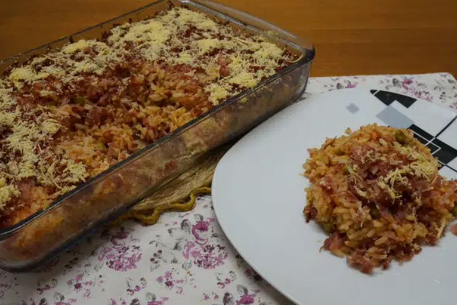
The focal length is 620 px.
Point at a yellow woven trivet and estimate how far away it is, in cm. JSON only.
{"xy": [177, 191], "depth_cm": 49.7}
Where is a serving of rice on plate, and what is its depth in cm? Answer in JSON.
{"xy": [379, 197], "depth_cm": 44.1}
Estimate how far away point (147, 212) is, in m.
0.48
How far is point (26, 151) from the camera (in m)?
0.46
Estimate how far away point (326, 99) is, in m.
0.55
